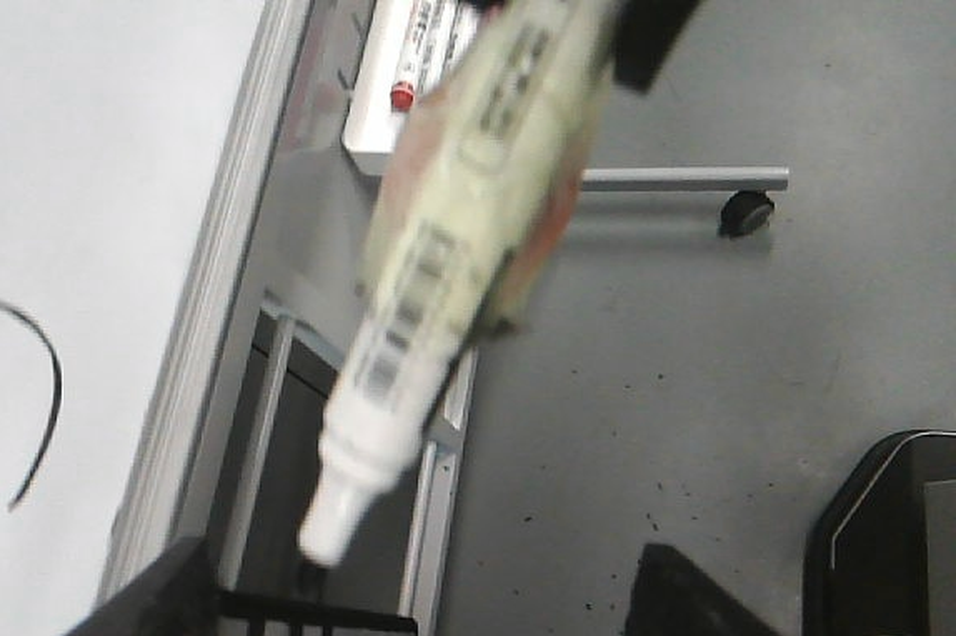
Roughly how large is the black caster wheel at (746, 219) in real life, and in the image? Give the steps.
Physical size ≈ 5.7 cm
Endpoints: (746, 192), (746, 235)
Size in the image = 235 − 192 = 43 px
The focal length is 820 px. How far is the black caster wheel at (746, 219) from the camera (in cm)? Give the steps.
Depth = focal length × physical size / size in the image = 820 × 5.7 / 43 = 108.7 cm
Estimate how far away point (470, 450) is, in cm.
111.5
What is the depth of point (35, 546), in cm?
26.3
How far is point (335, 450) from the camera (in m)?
0.113
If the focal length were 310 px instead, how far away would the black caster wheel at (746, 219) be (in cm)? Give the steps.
Depth = focal length × physical size / size in the image = 310 × 5.7 / 43 = 41.1 cm
